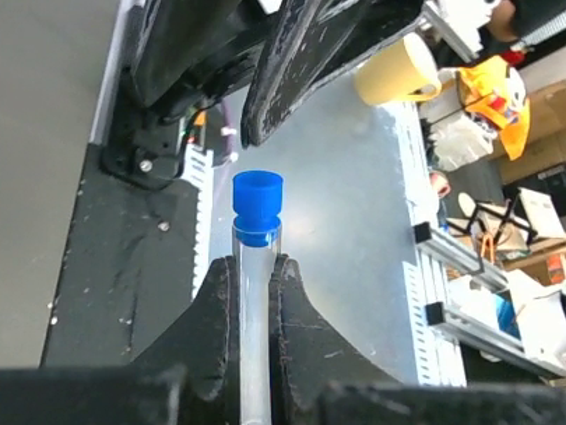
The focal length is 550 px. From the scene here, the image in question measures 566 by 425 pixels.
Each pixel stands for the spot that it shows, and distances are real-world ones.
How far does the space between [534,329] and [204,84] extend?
763 millimetres

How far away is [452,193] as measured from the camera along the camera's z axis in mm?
3333

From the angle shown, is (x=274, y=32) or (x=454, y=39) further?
(x=454, y=39)

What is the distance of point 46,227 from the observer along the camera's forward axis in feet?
1.26

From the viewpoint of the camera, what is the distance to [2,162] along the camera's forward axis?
0.38 meters

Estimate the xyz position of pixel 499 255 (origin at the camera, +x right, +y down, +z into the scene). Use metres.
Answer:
(1.206, 0.237, 3.107)

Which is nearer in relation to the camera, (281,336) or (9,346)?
(281,336)

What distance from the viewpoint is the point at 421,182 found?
2.957 feet

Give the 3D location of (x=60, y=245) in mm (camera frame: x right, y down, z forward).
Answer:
(-161, 24, 386)

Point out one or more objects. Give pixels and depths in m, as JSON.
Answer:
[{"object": "blue-capped tube", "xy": [257, 209], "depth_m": 0.131}]

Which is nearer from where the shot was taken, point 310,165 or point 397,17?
point 397,17

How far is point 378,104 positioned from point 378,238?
0.25 metres

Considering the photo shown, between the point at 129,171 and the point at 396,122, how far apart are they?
0.58 metres

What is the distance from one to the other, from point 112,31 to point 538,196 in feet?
9.96

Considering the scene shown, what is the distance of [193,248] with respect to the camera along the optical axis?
1.569ft

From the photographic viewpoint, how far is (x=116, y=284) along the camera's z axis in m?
0.41

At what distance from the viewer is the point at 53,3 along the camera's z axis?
0.46 meters

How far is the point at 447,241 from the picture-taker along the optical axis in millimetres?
834
